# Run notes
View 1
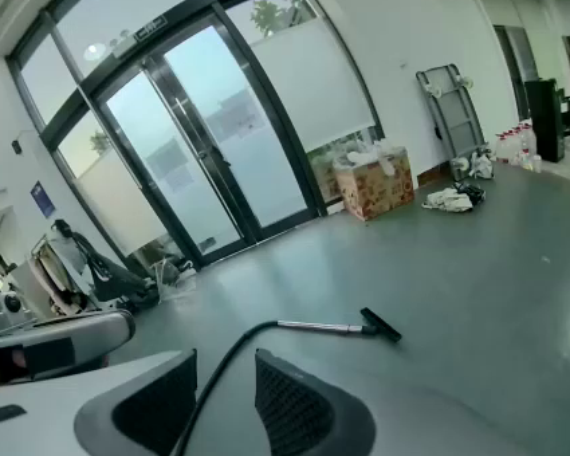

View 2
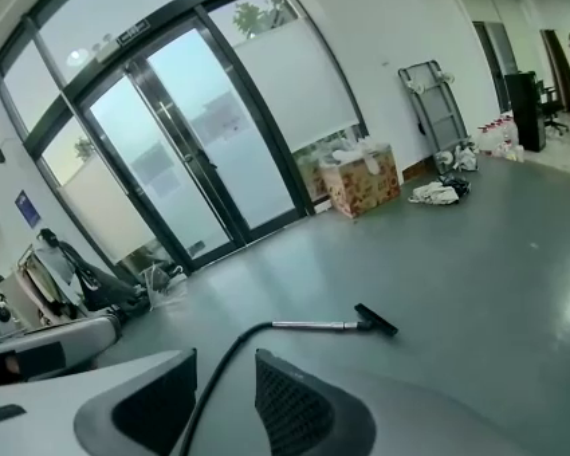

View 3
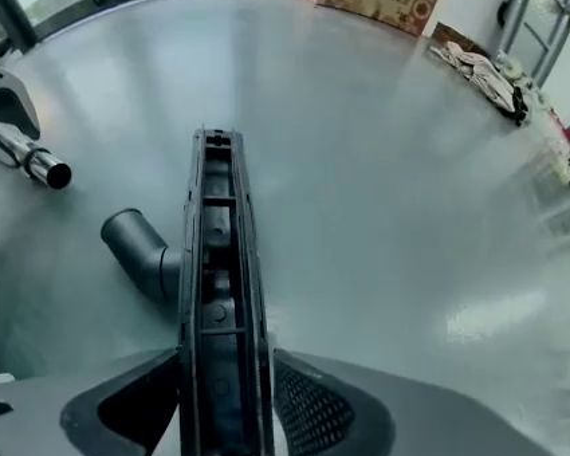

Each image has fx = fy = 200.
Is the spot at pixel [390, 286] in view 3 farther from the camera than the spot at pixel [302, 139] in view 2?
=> no
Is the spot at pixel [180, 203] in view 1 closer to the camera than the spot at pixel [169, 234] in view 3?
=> no
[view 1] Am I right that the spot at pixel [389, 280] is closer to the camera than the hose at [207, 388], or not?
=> no
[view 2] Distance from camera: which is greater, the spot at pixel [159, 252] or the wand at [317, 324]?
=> the spot at pixel [159, 252]
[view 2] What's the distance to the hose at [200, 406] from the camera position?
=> 0.74 meters
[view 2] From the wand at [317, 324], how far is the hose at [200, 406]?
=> 0.77 meters
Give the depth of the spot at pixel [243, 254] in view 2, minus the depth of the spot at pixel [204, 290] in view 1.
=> 0.33 meters
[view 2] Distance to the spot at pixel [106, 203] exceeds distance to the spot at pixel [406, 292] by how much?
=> 0.69 meters
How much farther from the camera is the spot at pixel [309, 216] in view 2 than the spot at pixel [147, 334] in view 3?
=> 2.25 meters
